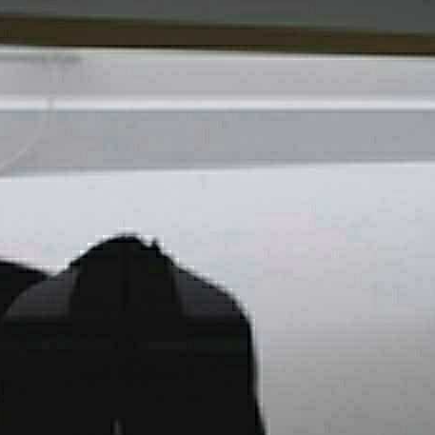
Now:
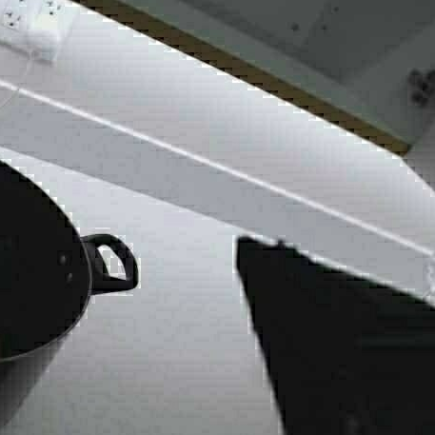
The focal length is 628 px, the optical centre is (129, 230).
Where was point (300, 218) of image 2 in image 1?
out of view
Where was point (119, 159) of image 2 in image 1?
[203, 142]
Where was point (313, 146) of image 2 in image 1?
out of view
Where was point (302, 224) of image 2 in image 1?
out of view
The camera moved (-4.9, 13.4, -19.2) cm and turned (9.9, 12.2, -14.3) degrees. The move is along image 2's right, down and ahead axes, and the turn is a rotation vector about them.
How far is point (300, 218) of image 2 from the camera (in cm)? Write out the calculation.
Same point in image 1: out of view, so can't triangulate
Depth by eye ≈ 110.7 cm
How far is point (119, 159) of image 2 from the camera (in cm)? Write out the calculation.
Same point in image 1: (203, 142)
Lens distortion: small
Without the rotation = (203, 142) rotated by (-9.9, -12.2, 14.3) degrees = (76, 255)
Disparity in y = 255 − 159 = 96 px
Pixels from centre = 255 − 230 = 25 px
Depth = (focal length × move down − pixels from centre × move ahead) / disparity = (628 × 13.4 − 25 × (-19.2)) / 96 = (8415.2 − (-480)) / 96 = 8895.2 / 96 = 92.7 cm
